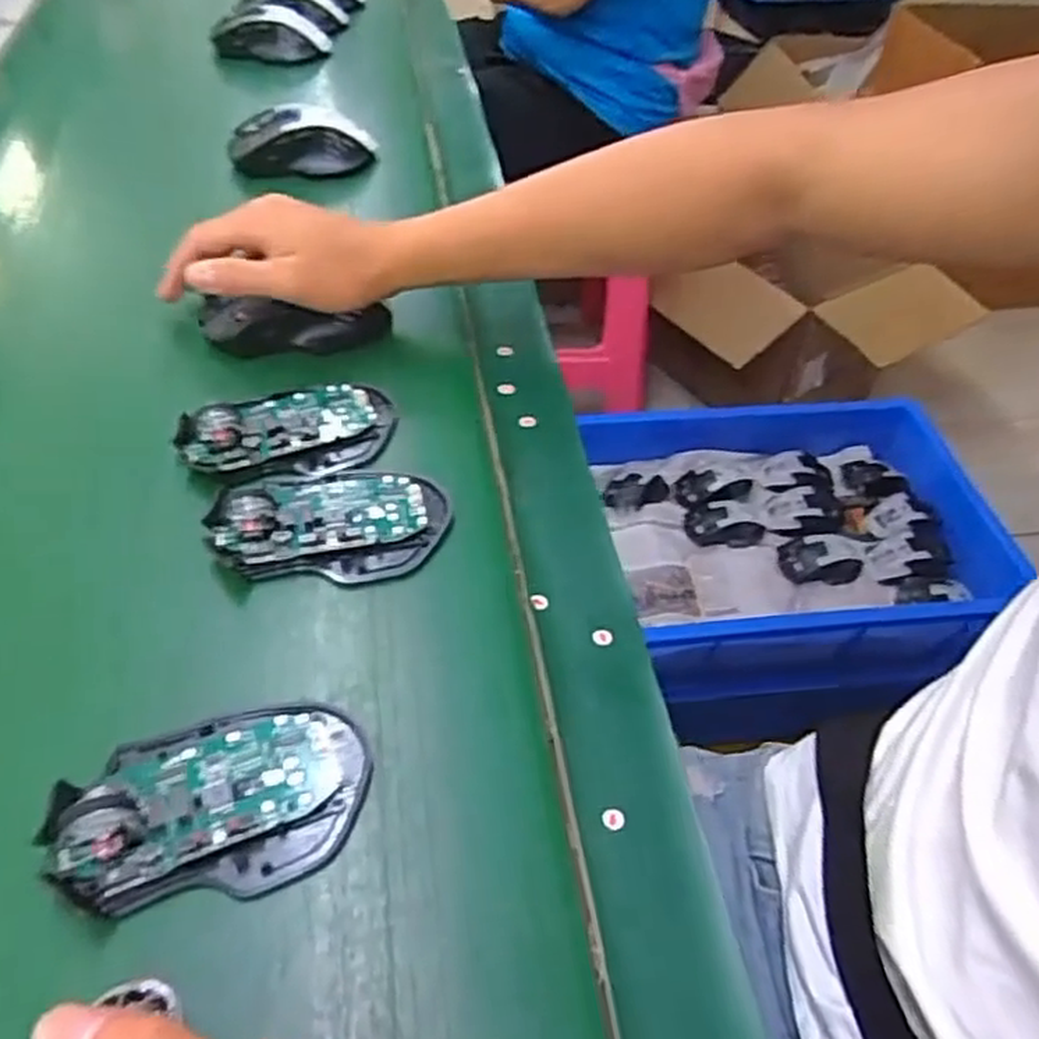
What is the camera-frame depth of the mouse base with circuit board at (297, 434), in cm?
47.1
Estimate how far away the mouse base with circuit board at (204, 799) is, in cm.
32.7
